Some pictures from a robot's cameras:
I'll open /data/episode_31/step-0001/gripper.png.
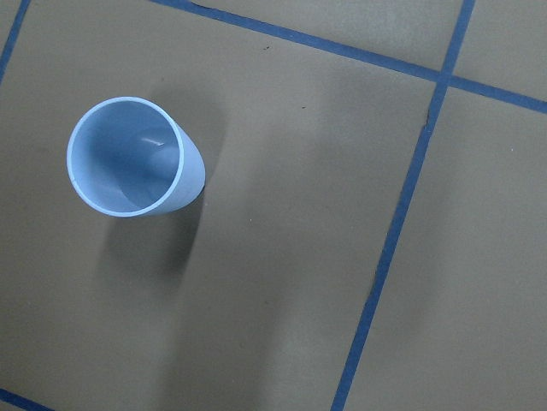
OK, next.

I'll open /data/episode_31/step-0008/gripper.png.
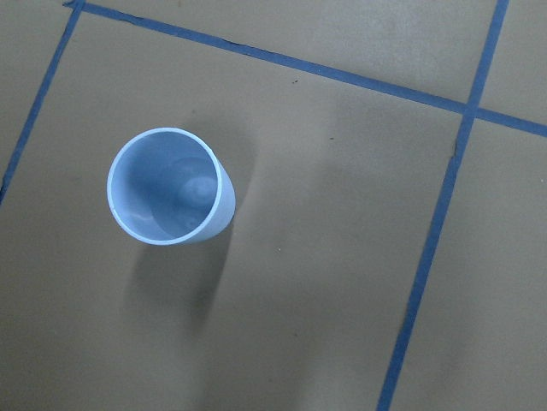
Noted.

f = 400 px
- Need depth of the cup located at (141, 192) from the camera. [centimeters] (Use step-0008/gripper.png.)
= 30
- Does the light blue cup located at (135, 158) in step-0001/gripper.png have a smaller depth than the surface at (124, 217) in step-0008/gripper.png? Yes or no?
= No.
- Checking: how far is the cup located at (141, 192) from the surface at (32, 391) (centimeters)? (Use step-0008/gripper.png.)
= 22
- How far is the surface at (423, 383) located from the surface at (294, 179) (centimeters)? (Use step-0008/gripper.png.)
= 20
